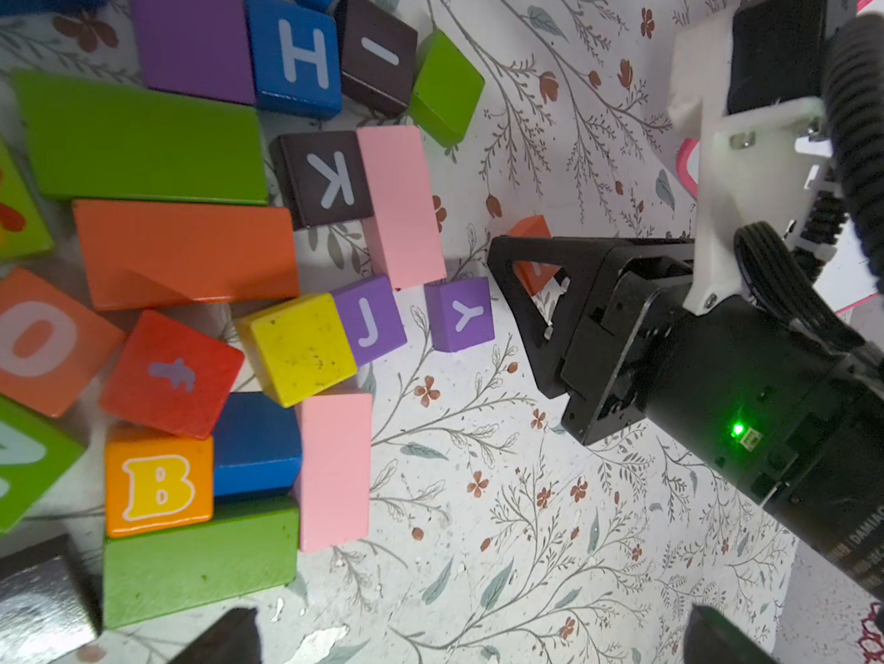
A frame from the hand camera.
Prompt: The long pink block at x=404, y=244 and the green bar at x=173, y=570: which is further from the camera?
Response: That would be the long pink block.

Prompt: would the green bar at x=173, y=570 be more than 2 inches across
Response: no

